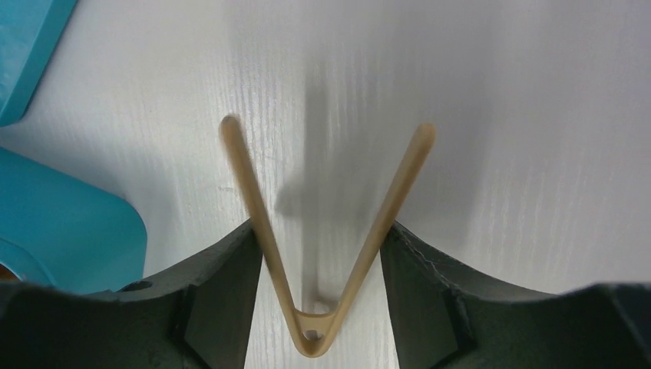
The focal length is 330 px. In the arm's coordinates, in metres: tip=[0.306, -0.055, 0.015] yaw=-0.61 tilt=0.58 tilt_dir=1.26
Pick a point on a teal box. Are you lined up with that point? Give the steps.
Teal box: at (73, 234)
Where the gripper would land: (323, 215)
Error right in the image ≈ -0.108 m
Error up in the image ≈ -0.003 m
Image right, in the arm's axes = (cos(yaw), sin(yaw)) = (cos(-0.61), sin(-0.61)) = (0.820, -0.573)
Image up, in the arm's axes = (-sin(yaw), cos(yaw)) = (0.573, 0.820)
Move = error right × image right + error up × image up = -0.108 × (0.820, -0.573) + (-0.003) × (0.573, 0.820) = (-0.090, 0.059) m
Target = tip + move = (0.306, -0.055) + (-0.090, 0.059) = (0.216, 0.004) m
Length of the move = √((-0.090)² + 0.059²) = 0.108 m
Lined up (within 0.02 m)? 0.108 ≥ 0.02, so no
